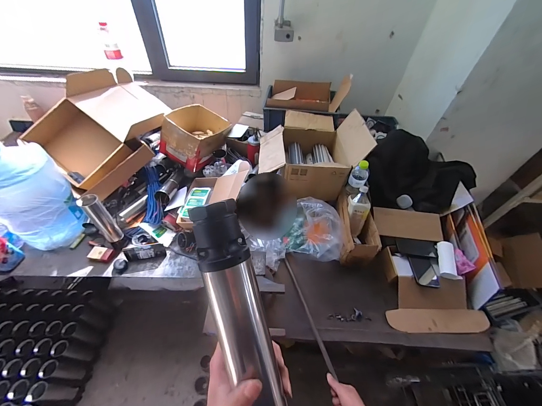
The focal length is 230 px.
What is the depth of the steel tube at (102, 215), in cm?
94.9
